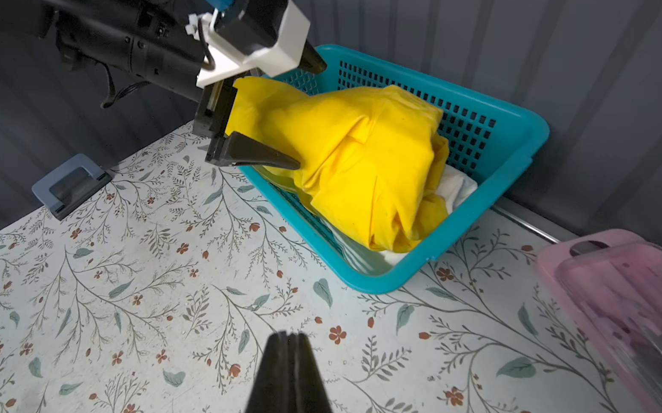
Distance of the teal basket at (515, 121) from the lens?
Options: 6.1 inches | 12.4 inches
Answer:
12.4 inches
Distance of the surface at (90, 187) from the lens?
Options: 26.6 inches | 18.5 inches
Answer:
18.5 inches
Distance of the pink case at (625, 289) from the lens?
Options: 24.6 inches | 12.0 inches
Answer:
12.0 inches
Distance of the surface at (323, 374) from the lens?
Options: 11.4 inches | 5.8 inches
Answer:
11.4 inches
